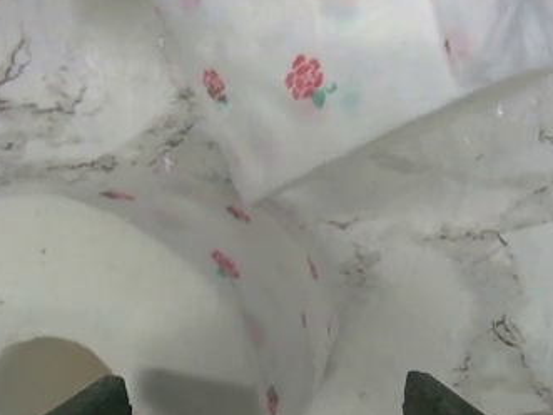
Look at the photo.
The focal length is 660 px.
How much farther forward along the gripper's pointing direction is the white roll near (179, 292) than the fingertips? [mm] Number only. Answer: 19
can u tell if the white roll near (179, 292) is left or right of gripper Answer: left
